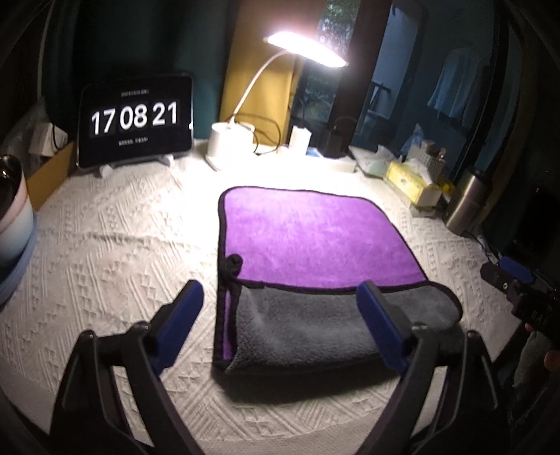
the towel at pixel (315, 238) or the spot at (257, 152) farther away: The spot at (257, 152)
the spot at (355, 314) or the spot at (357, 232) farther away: The spot at (357, 232)
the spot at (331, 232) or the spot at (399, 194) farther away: The spot at (399, 194)
